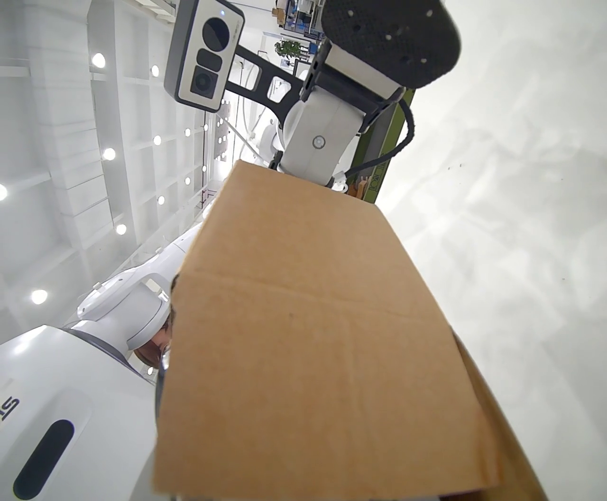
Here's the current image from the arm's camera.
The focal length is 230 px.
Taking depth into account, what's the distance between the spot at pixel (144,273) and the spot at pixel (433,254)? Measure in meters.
Approx. 0.506m
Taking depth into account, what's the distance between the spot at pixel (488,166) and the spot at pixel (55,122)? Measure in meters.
Approx. 4.611m
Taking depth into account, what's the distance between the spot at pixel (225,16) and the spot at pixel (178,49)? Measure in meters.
Approx. 0.036m
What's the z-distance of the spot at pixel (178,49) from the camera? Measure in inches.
Approx. 5.4in
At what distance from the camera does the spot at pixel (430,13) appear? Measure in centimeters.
Approx. 7.1cm
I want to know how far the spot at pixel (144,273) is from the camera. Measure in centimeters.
Approx. 40.9cm
